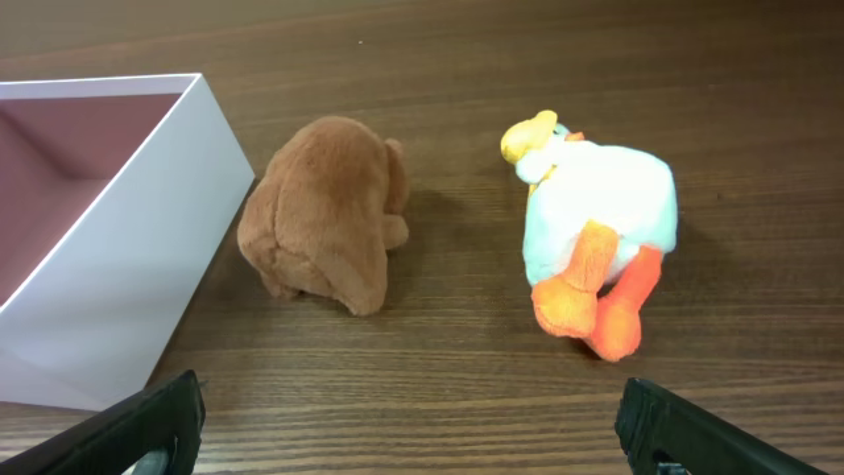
### Determine whether the brown plush near x=330, y=218 is within 250 mm of the end-effector fingertips. Answer yes or no.
Yes

